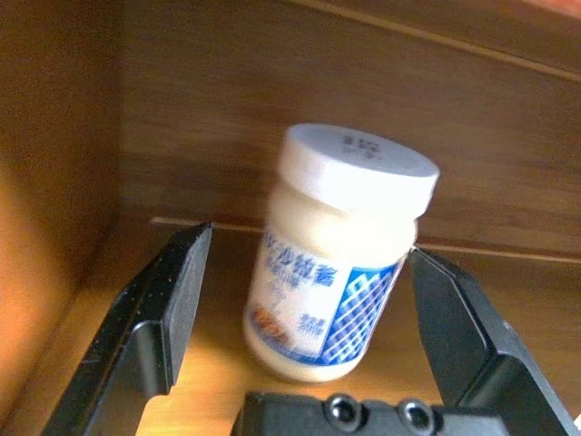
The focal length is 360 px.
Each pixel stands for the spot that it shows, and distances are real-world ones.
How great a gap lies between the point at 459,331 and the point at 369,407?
1.35 inches

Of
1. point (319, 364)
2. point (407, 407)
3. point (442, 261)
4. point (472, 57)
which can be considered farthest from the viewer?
point (472, 57)

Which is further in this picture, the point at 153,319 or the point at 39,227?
the point at 39,227

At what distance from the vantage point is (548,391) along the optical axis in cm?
6.7

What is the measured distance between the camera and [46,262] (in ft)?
0.402

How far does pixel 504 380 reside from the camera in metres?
0.073

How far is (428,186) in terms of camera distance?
4.78 inches

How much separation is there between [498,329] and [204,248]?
78 millimetres

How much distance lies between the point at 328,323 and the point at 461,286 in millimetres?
56

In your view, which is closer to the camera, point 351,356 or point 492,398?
point 492,398

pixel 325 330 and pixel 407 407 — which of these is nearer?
pixel 407 407

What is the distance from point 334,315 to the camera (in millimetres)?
130

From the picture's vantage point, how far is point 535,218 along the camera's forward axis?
27.3 centimetres

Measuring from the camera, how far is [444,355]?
0.088 meters

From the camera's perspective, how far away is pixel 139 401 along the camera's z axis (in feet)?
0.235

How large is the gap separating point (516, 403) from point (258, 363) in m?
0.100

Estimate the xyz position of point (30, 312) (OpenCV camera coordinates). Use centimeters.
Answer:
(-8.5, 3.1, 11.6)

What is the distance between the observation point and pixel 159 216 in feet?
0.701

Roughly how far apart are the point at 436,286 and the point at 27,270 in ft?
0.403

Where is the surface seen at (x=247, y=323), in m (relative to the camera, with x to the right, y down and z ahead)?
(-0.019, 0.046, 0.156)

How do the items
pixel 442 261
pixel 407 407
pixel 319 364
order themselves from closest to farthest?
pixel 407 407 < pixel 442 261 < pixel 319 364

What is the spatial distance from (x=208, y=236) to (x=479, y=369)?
0.079 m

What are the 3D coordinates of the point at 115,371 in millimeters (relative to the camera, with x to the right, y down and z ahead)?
(-30, 26, 60)
